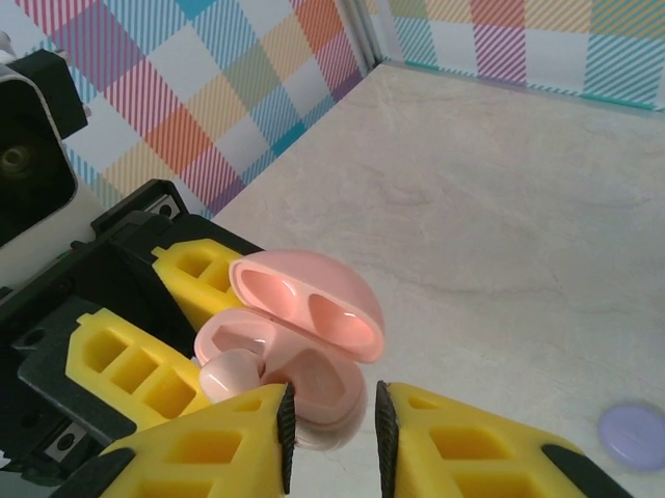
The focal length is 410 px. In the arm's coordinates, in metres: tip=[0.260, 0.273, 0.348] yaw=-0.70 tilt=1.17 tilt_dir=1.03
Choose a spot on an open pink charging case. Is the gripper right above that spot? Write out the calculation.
Open pink charging case: pixel (301, 322)
Where the gripper would land: (339, 408)
Error right in the image ≈ -0.009 m
Error up in the image ≈ 0.024 m
Image right, in the arm's axes = (cos(yaw), sin(yaw)) = (cos(-0.70), sin(-0.70)) = (0.765, -0.644)
Image up, in the arm's axes = (-sin(yaw), cos(yaw)) = (0.644, 0.765)
Move = error right × image right + error up × image up = -0.009 × (0.765, -0.644) + 0.024 × (0.644, 0.765) = (0.009, 0.024) m
Target = tip + move = (0.260, 0.273) + (0.009, 0.024) = (0.269, 0.297) m
Distance to move = √(0.009² + 0.024²) = 0.026 m
Lined up (within 0.02 m)? 0.026 ≥ 0.02, so no
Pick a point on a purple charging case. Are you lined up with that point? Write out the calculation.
Purple charging case: pixel (636, 436)
Where the gripper would land: (339, 408)
Error right in the image ≈ 0.135 m
Error up in the image ≈ 0.055 m, after correcting for the viewing angle (in raw pixels, the point is below the landing spot)
Image right, in the arm's axes = (cos(yaw), sin(yaw)) = (cos(-0.70), sin(-0.70)) = (0.765, -0.644)
Image up, in the arm's axes = (-sin(yaw), cos(yaw)) = (0.644, 0.765)
Move = error right × image right + error up × image up = 0.135 × (0.765, -0.644) + 0.055 × (0.644, 0.765) = (0.139, -0.045) m
Target = tip + move = (0.260, 0.273) + (0.139, -0.045) = (0.399, 0.228) m
Distance to move = √(0.139² + (-0.045)²) = 0.146 m
Lined up (within 0.02 m)? 0.146 ≥ 0.02, so no
